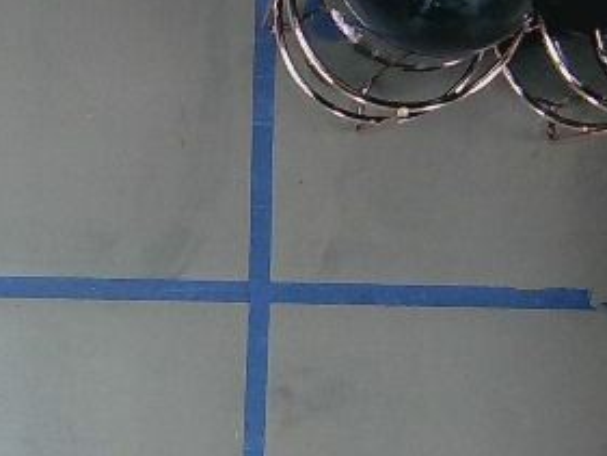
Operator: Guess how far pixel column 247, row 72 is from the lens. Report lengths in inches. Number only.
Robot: 18.1
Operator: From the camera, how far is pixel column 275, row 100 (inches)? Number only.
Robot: 18.2
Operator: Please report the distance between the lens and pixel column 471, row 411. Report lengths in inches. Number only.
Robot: 18.6
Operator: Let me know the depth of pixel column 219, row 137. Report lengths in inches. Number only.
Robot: 18.1
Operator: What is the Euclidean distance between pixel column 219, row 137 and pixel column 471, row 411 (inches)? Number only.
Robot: 6.8
